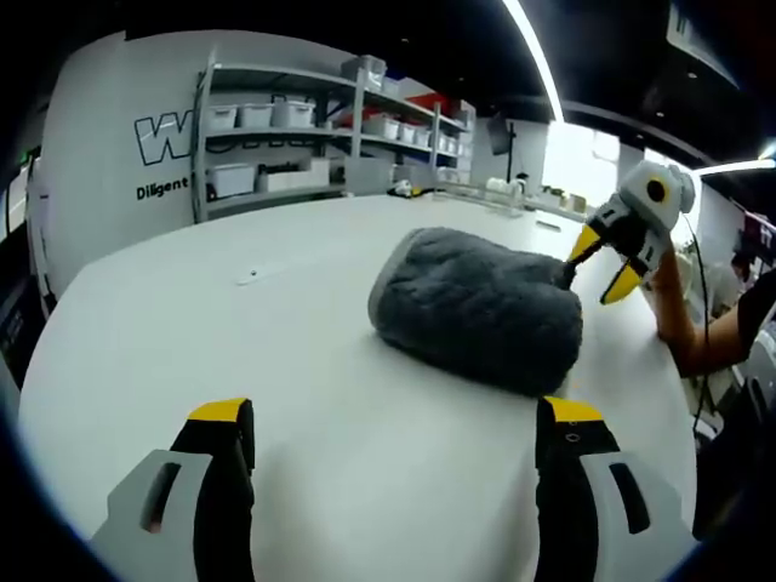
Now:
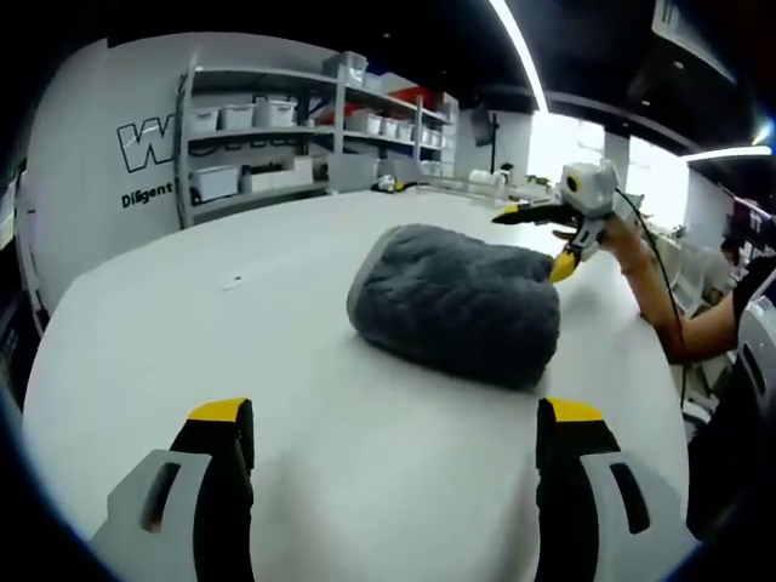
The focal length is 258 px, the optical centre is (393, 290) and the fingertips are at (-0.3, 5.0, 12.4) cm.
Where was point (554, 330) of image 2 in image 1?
[577, 337]
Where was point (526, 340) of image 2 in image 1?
[549, 345]
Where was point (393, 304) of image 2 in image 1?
[417, 305]
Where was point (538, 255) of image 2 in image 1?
[560, 263]
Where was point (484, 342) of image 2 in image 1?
[507, 346]
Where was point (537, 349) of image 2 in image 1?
[559, 355]
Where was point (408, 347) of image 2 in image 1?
[426, 348]
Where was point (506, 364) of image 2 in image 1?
[527, 369]
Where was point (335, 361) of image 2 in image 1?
[351, 362]
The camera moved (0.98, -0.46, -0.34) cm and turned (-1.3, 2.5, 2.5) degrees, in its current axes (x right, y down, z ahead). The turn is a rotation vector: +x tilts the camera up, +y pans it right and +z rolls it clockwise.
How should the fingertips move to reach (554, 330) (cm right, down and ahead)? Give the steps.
Match in image 1: (577, 337)
Lens distortion: too large to triangulate
Depth by eye ≈ 15.9 cm
Right of the camera ≈ 11.7 cm
Down from the camera ≈ 2.9 cm
Offset = (right, down, depth) - fingertips = (11.7, 2.9, 15.9) - (-0.3, 5.0, 12.4) = (12.0, -2.1, 3.5) cm
Would closing now pinch that exact spot? no
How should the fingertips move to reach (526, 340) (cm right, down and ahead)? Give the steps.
Match in image 1: (549, 345)
Lens distortion: too large to triangulate
Depth by eye ≈ 16.4 cm
Right of the camera ≈ 9.5 cm
Down from the camera ≈ 3.5 cm
Offset = (right, down, depth) - fingertips = (9.5, 3.5, 16.4) - (-0.3, 5.0, 12.4) = (9.8, -1.5, 4.0) cm
Would closing now pinch that exact spot? no
